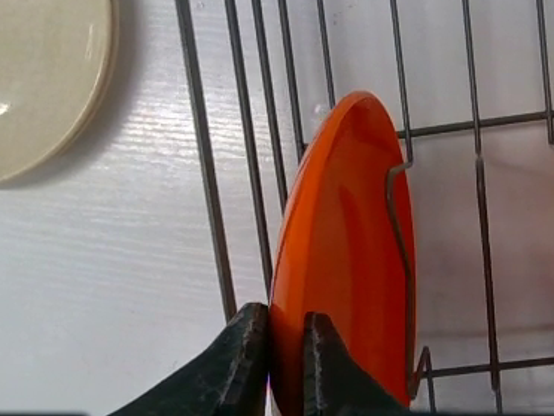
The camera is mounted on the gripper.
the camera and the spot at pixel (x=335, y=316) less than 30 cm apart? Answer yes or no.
yes
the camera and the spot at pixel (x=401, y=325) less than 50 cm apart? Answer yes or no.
yes
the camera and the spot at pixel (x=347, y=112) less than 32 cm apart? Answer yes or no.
yes
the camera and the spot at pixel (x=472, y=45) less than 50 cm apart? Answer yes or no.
yes
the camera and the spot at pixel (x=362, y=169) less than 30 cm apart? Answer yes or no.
yes
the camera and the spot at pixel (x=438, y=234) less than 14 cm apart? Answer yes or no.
no
